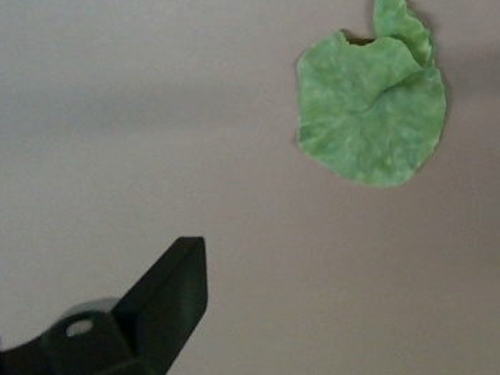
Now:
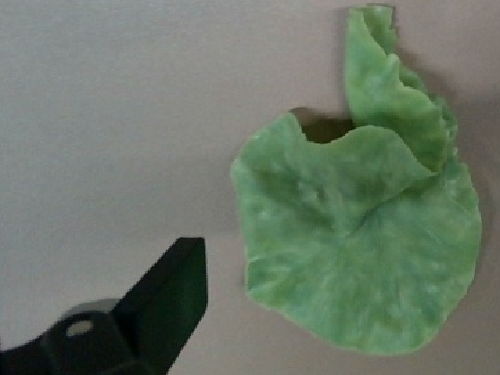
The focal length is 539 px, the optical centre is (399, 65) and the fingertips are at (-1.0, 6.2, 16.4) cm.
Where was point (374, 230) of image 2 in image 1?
[380, 108]
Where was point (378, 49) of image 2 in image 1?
out of view
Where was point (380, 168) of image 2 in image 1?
[391, 63]
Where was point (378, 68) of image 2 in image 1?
[394, 7]
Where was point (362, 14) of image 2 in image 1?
out of view
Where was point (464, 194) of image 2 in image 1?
[437, 87]
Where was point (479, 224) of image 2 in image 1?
[444, 106]
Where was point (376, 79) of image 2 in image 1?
[391, 13]
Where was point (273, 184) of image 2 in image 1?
[322, 75]
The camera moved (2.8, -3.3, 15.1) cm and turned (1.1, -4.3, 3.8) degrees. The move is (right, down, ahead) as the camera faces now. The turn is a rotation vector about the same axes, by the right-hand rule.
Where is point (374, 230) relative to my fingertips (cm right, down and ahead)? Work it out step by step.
In image 1: (380, 108)
Lens distortion: small
Corrected for the turn = (380, 108) rotated by (-1.1, 4.3, -3.8) degrees = (424, 118)
Parallax in y = 118 − 230 = -112 px
Pixels from centre = 118 − 65 = 53 px
Depth = (focal length × move down − pixels from centre × move ahead) / parallax = (539 × (-3.3) − 53 × 15.1) / (-112) = (-1778.7 − 800.3) / (-112) = -2579 / (-112) = 23.0 cm
Right of the camera = (x − centre x) × depth / focal length = (374 − 399) × 23.0 / 539 = -1.1 cm
Down from the camera = (y − centre y) × depth / focal length = (230 − 65) × 23.0 / 539 = 7.0 cm
Offset = (right, down, depth) − fingertips = (-1.1, 7.0, 23.0) − (-1.0, 6.2, 16.4) = (-0.1, 0.8, 6.6) cm
Would the fingertips close on that exact spot? no
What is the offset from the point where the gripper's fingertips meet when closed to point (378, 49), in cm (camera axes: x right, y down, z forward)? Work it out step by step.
In image 1: out of view, so can't triangulate
Depth ≈ 19.8 cm
Right of the camera = (x − centre x) × depth / focal length = (378 − 399) × 19.8 / 539 = -0.8 cm
Down from the camera = (y − centre y) × depth / focal length = (49 − 65) × 19.8 / 539 = -0.6 cm
Offset = (right, down, depth) − fingertips = (-0.8, -0.6, 19.8) − (-1.0, 6.2, 16.4) = (0.2, -6.8, 3.4) cm
Would the fingertips close on that exact spot? no
